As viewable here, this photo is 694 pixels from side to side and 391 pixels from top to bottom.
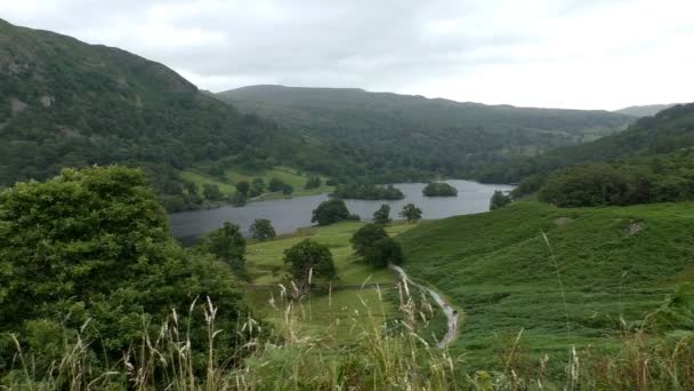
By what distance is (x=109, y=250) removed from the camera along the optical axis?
16109 mm

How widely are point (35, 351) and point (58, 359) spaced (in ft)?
4.20

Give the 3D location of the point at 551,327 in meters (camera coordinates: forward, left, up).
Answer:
(30.17, -12.88, -8.29)

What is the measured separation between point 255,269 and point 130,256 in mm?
56304

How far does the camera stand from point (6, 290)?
13820 millimetres

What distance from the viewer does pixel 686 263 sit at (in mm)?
42969

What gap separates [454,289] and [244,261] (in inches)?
1269

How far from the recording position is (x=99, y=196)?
57.5ft

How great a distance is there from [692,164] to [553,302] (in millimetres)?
59561

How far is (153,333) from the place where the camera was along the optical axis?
1336cm

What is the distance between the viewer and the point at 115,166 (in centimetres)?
1873

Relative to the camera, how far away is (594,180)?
255ft

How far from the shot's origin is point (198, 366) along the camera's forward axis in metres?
13.2

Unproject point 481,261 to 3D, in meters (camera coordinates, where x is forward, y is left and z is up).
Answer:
(58.25, -16.27, -7.96)

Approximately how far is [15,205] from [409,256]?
56.5 meters

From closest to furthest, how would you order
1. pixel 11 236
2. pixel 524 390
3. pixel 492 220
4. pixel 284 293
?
pixel 524 390
pixel 284 293
pixel 11 236
pixel 492 220

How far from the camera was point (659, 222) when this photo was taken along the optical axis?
4947 cm

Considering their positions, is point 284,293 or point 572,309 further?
point 572,309

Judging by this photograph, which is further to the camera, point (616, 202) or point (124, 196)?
point (616, 202)

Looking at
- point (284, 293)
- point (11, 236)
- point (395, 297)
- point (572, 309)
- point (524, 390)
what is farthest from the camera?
point (395, 297)

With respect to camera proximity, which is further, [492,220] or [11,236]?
[492,220]

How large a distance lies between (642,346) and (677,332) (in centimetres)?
92

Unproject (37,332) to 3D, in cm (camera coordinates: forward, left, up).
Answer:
(1138, 735, -323)
